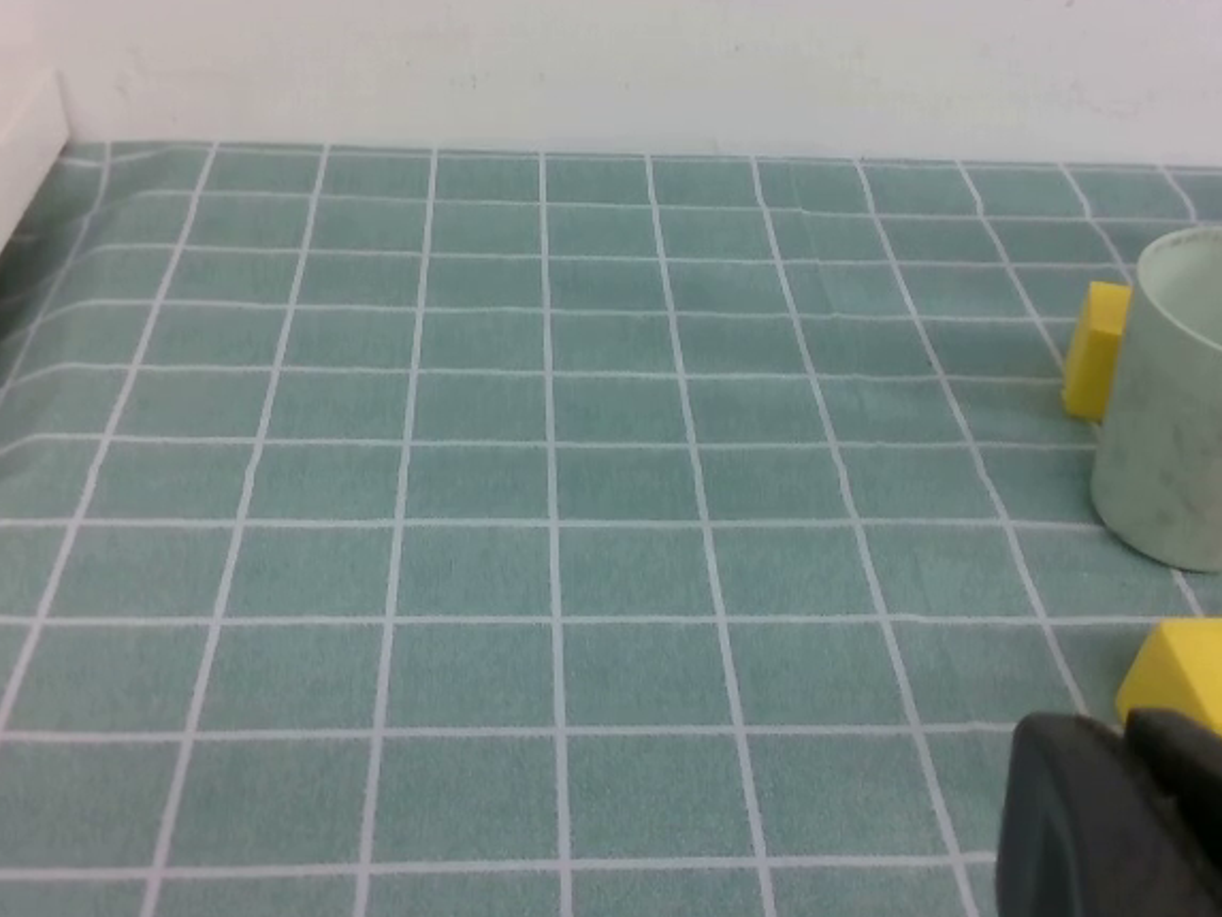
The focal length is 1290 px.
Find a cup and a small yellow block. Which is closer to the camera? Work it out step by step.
Cup: at (1195, 465), depth ≈ 38.2 cm
Small yellow block: at (1090, 363), depth ≈ 46.1 cm
Compare the depths: 38.2 < 46.1
Closer to the camera: cup
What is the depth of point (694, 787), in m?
0.342
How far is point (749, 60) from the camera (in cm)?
59.7
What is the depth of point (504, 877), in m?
0.319
